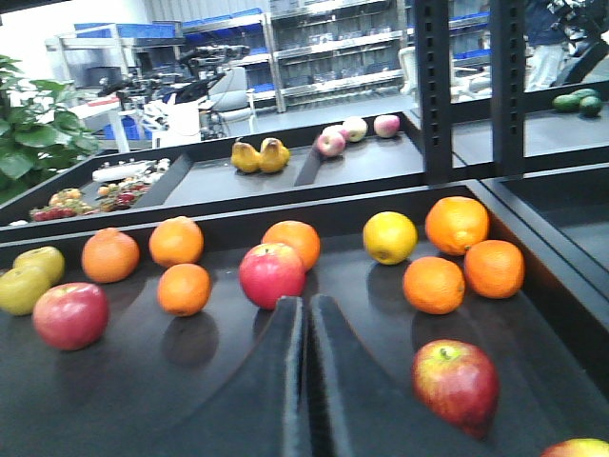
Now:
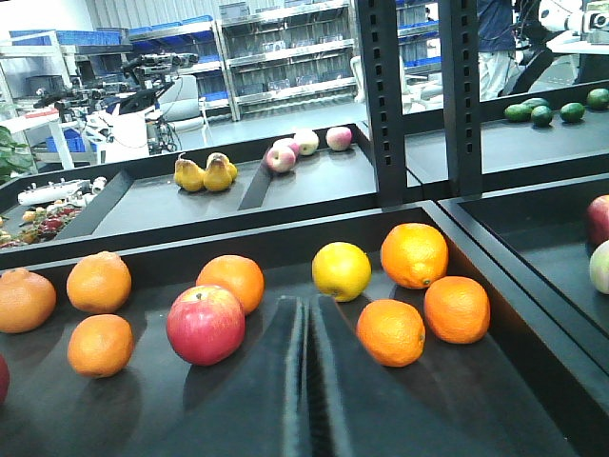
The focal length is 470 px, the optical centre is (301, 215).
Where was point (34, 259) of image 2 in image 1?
[117, 223]
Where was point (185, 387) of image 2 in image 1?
[254, 324]
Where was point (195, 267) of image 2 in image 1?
[258, 231]
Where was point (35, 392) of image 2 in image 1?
[129, 326]
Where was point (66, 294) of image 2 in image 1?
[148, 251]
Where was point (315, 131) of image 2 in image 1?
[364, 119]
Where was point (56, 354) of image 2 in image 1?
[143, 298]
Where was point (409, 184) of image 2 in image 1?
[455, 165]
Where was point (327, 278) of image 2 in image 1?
[376, 242]
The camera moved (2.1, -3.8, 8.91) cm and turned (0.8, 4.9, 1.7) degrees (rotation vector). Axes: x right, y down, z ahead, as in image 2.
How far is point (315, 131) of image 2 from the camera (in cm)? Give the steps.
Same point in image 1: (364, 119)
Lens distortion: small
Without the rotation = (364, 119) rotated by (-0.8, -4.9, -1.7) degrees = (321, 125)
Parallax in x = 321 − 315 = 6 px, too small to triangulate
Estimated depth ≈ 153.7 cm
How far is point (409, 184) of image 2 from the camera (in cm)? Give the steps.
Same point in image 1: (455, 165)
Lens distortion: small
Without the rotation = (455, 165) rotated by (-0.8, -4.9, -1.7) degrees = (410, 169)
Parallax in y = 169 − 184 = -15 px
Pixels from centre = 169 − 215 = -46 px
Depth = (focal length × move down − pixels from centre × move ahead) ÷ parallax = (470 × (-3.8) − (-46) × 8.91) ÷ (-15) = (-1786 − (-409.86)) ÷ (-15) = -1376.14 ÷ (-15) = 91.7 cm
